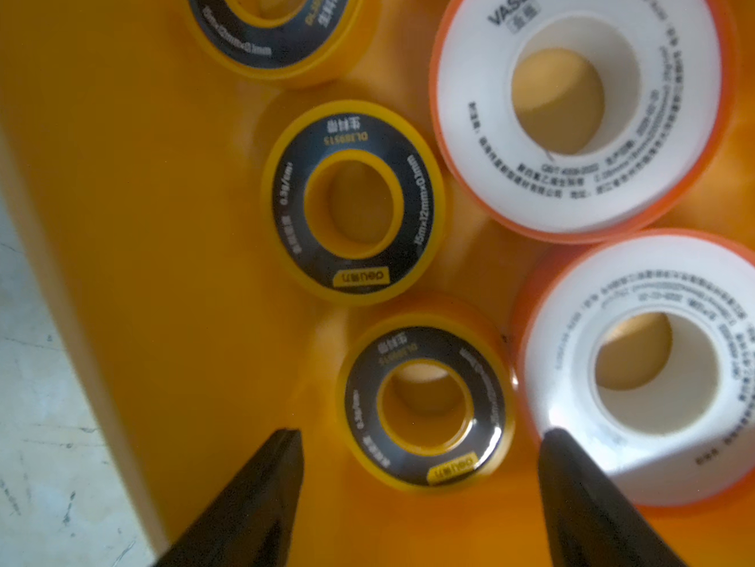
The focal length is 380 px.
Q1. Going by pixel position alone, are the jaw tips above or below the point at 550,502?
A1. above

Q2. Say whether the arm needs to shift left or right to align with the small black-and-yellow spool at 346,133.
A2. left

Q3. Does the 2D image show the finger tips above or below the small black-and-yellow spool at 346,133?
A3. below

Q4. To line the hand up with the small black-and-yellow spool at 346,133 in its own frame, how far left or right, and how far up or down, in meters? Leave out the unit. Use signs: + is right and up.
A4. -0.022, 0.062

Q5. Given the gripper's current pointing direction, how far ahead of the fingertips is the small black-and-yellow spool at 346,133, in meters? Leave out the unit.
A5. 0.043

